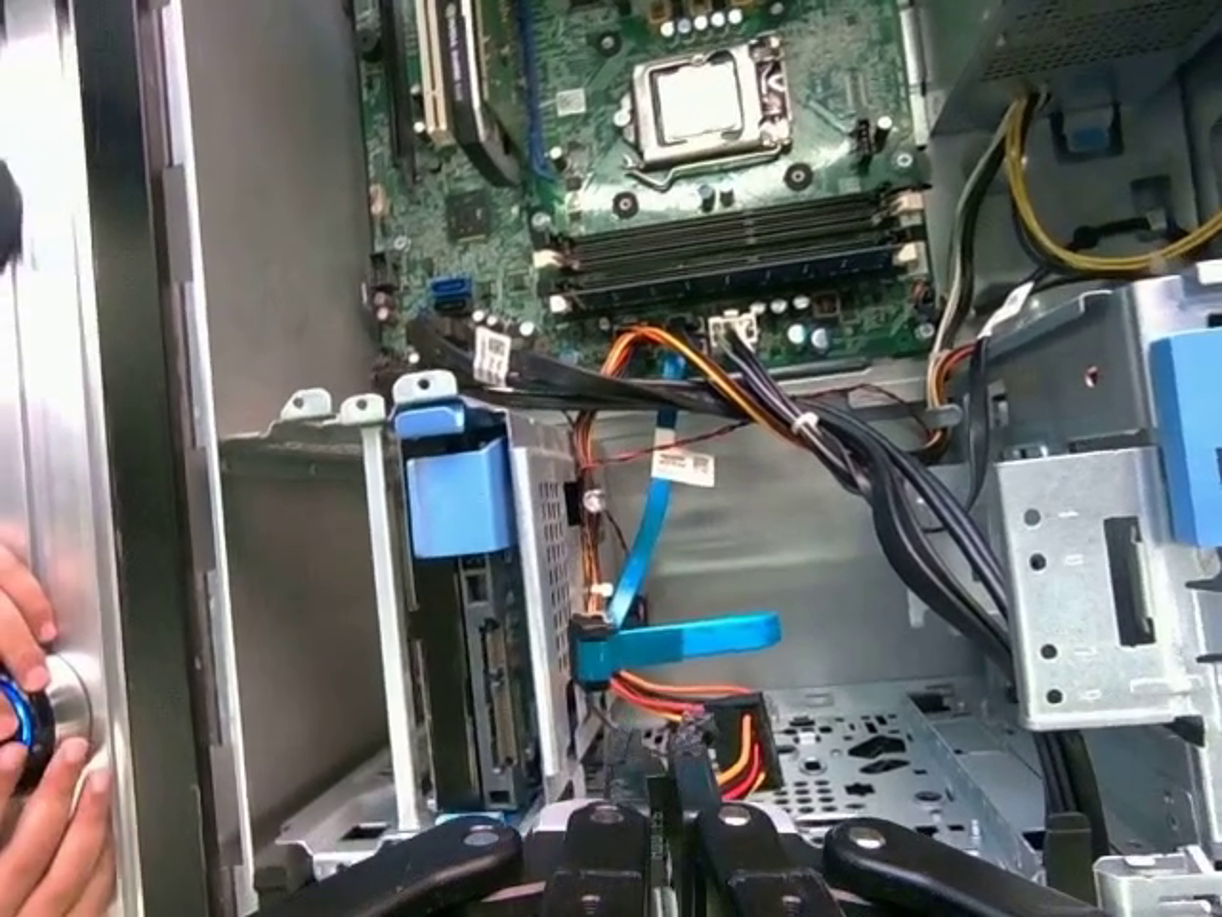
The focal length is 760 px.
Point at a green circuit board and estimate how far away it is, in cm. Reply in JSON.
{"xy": [443, 224], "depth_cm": 34.7}
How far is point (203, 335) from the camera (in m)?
0.197
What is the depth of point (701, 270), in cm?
32.3
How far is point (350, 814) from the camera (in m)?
0.220
